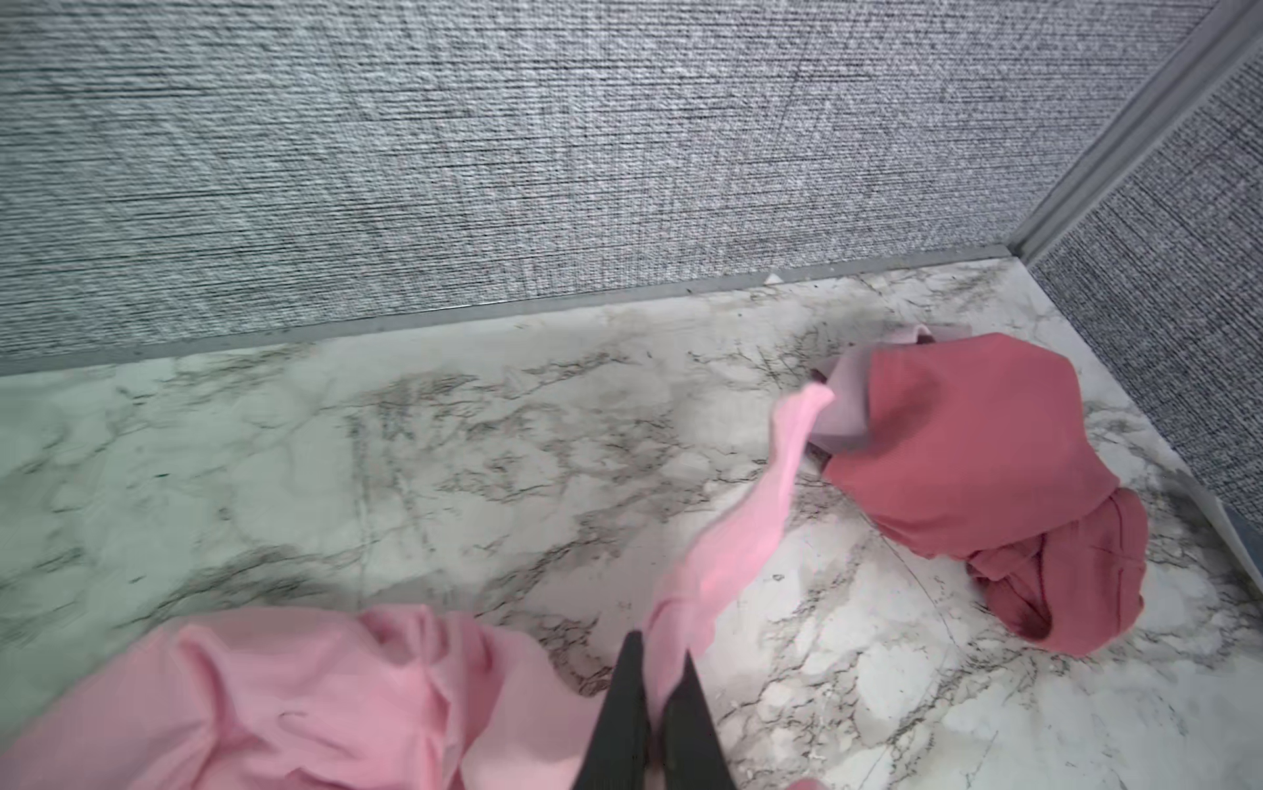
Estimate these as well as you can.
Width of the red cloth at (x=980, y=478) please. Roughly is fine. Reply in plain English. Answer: Side to side, the width of the red cloth at (x=980, y=478) is about 15 cm.
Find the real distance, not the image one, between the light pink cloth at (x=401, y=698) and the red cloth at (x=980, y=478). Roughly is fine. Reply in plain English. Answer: Measured in 3D, the distance from the light pink cloth at (x=401, y=698) to the red cloth at (x=980, y=478) is 40 cm.
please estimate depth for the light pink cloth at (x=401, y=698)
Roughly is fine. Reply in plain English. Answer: The z-distance from the camera to the light pink cloth at (x=401, y=698) is 26 cm.
